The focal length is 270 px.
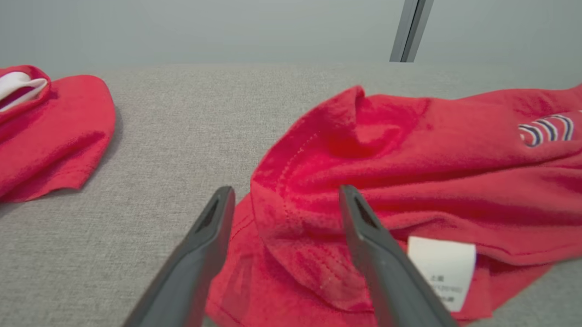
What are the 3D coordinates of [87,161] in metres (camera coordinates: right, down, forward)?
(-0.141, -0.001, 0.184)

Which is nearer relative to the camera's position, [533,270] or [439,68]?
[533,270]

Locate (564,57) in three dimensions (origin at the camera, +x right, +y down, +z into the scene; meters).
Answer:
(0.690, -0.270, 0.640)

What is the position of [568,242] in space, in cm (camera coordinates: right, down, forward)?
(14.8, 4.2, 13.3)

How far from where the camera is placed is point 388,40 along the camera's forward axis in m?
0.612

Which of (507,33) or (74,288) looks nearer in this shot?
(74,288)

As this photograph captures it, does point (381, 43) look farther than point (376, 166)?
Yes

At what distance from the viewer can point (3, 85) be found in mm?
185

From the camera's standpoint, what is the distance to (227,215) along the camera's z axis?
0.301 feet

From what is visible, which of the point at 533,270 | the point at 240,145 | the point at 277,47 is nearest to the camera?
the point at 533,270

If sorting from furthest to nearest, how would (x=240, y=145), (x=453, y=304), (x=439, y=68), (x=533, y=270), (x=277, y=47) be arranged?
(x=277, y=47)
(x=439, y=68)
(x=240, y=145)
(x=533, y=270)
(x=453, y=304)

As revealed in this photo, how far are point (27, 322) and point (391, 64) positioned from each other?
400 mm

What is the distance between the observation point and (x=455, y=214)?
125 mm

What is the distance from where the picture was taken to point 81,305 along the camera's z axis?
125 millimetres

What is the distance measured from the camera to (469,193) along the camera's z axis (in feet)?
0.395

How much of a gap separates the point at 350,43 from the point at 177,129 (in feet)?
1.679

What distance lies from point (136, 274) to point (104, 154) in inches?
4.45

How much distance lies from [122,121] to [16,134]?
0.073m

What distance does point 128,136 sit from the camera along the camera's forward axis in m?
0.220

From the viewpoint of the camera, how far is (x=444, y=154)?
124mm

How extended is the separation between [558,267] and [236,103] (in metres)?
0.261

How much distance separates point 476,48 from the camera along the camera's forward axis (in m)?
0.635

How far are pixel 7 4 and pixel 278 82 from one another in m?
0.649
